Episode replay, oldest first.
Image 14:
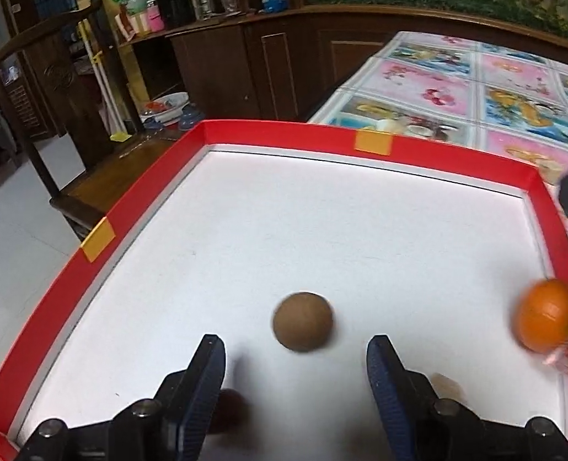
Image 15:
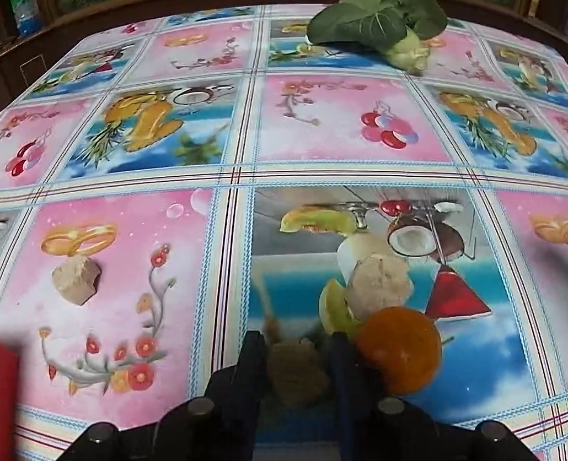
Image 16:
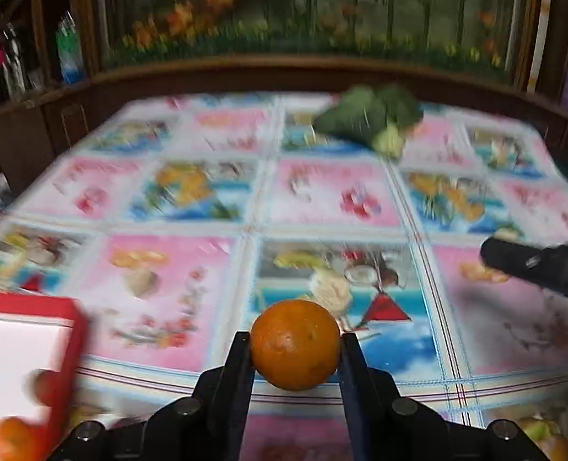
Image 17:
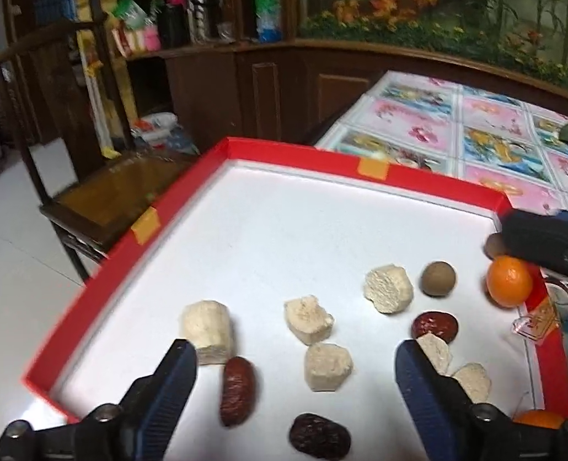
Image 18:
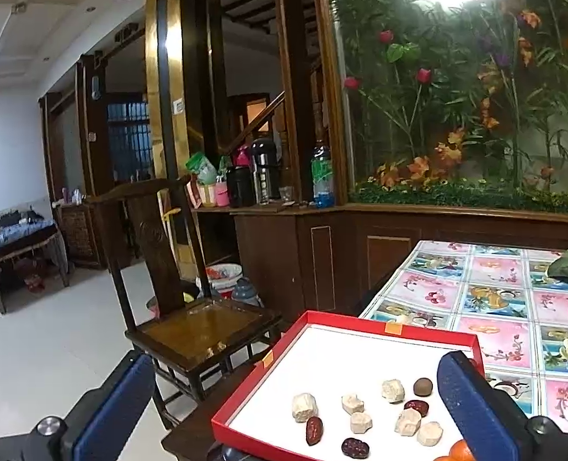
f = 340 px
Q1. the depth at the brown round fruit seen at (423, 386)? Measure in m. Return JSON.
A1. {"result_m": 0.325}

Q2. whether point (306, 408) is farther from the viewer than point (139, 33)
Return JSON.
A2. {"result": false}

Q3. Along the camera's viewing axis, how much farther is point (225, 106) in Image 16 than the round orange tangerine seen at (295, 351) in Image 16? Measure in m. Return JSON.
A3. {"result_m": 0.422}

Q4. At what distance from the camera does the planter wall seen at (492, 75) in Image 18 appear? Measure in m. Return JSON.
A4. {"result_m": 1.204}

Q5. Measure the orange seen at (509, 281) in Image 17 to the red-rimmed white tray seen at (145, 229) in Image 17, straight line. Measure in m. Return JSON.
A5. {"result_m": 0.230}

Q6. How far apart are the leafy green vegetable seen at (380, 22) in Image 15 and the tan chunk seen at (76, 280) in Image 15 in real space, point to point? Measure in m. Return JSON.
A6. {"result_m": 0.315}

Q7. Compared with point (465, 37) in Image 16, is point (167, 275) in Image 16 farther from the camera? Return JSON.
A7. {"result": false}

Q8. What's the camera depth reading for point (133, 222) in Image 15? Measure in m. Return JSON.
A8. {"result_m": 0.168}

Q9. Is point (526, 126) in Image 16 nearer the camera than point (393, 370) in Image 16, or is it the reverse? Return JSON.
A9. {"result": "point (393, 370) in Image 16"}

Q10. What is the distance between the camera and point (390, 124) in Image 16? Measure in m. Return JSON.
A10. {"result_m": 0.398}

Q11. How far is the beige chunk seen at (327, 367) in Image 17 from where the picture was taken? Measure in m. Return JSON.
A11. {"result_m": 0.144}

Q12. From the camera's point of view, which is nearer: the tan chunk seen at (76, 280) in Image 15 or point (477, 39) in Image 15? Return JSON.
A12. {"result": "tan chunk seen at (76, 280) in Image 15"}

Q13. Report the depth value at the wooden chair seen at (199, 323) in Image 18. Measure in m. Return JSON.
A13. {"result_m": 1.132}

